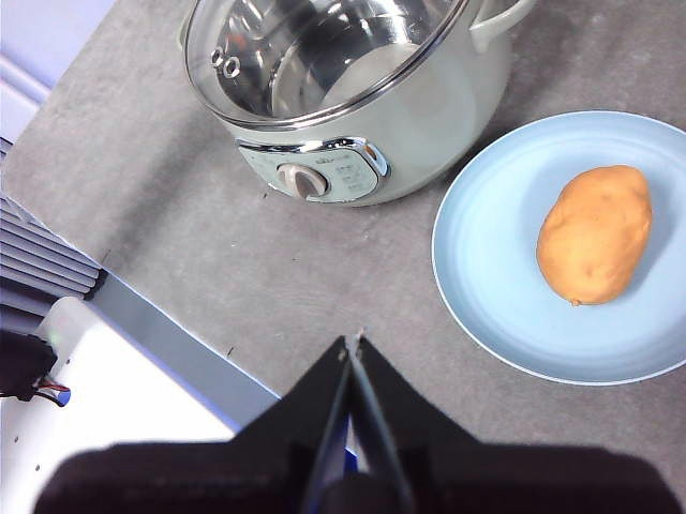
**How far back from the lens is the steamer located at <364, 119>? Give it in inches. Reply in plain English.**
The steamer located at <364, 119> sits 12.5 inches from the camera.

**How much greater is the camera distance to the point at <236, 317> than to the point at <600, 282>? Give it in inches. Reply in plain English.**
From the viewpoint, the point at <236, 317> is farther than the point at <600, 282> by approximately 6.1 inches.

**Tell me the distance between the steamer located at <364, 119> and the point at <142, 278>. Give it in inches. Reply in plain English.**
The vector from the steamer located at <364, 119> to the point at <142, 278> has a length of 12.9 inches.

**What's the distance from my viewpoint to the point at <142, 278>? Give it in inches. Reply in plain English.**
The point at <142, 278> sits 20.4 inches from the camera.

